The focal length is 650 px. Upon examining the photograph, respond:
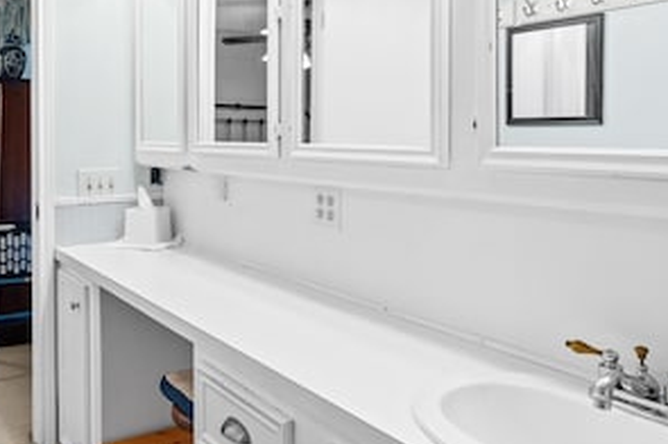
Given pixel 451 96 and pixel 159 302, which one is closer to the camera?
pixel 451 96

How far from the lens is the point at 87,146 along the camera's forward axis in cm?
261

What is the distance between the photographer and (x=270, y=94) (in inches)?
74.4

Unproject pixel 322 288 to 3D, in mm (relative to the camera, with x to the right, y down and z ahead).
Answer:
(-44, 181, 1921)

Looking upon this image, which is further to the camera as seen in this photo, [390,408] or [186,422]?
[186,422]

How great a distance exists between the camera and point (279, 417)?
4.37ft

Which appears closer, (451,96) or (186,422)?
(451,96)

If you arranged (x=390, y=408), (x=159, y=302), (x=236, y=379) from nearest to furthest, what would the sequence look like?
(x=390, y=408) → (x=236, y=379) → (x=159, y=302)

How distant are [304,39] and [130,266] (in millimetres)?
1019

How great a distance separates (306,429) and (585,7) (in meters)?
0.92

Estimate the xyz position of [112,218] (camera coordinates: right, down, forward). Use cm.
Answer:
(-96, -1, 272)

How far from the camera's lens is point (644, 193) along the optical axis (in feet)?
3.68

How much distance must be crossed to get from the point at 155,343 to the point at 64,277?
19.1 inches

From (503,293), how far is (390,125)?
0.43 meters

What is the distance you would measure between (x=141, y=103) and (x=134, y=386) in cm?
113

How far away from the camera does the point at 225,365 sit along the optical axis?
4.92ft

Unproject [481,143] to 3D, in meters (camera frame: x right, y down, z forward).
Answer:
(0.28, -0.16, 1.33)

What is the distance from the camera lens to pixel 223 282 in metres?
2.05

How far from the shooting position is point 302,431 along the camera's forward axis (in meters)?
1.30

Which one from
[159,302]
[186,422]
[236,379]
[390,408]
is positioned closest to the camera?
[390,408]

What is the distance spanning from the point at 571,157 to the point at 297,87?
82 centimetres

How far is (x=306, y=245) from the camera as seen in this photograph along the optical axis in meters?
1.98

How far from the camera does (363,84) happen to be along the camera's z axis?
1646 mm
